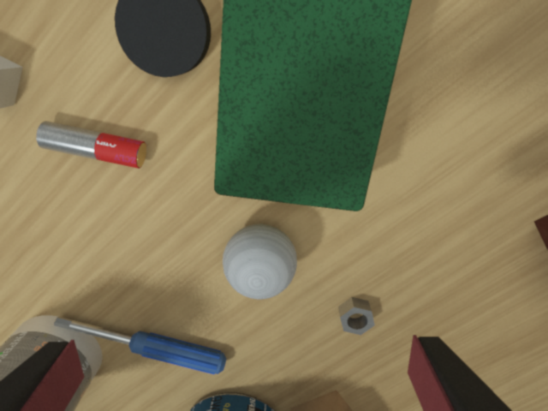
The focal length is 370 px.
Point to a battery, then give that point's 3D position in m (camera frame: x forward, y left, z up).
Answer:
[91, 144], at (0.183, 0.090, 0.030)

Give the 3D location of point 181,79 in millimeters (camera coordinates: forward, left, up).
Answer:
(182, 45, 62)

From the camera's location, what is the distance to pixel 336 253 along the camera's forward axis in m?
0.218

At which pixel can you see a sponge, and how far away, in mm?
(304, 98), 147 mm

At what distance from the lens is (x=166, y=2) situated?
159 millimetres

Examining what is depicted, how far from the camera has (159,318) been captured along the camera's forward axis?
24.4cm

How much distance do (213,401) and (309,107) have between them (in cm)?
21.7

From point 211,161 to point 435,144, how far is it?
11.6cm

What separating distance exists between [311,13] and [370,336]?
0.641 ft

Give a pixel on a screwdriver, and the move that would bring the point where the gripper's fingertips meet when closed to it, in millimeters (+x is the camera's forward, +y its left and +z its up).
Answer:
(157, 347), offset (118, 65, -42)

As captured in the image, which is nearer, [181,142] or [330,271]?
[181,142]

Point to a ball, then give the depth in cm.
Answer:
[259, 261], 17.9 cm

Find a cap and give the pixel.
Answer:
(163, 34)

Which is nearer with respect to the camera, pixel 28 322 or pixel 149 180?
pixel 149 180

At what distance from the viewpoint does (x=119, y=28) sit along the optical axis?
164 mm

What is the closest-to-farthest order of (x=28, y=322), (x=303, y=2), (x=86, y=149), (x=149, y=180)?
(x=303, y=2) < (x=86, y=149) < (x=149, y=180) < (x=28, y=322)

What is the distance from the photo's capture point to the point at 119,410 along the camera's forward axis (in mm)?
283

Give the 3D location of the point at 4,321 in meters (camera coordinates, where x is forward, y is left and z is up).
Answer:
(0.251, 0.182, -0.079)

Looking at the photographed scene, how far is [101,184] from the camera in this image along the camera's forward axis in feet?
0.678

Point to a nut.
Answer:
(356,322)

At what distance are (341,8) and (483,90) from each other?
0.089 m

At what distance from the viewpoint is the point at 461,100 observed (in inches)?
7.10

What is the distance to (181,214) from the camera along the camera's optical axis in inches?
8.35
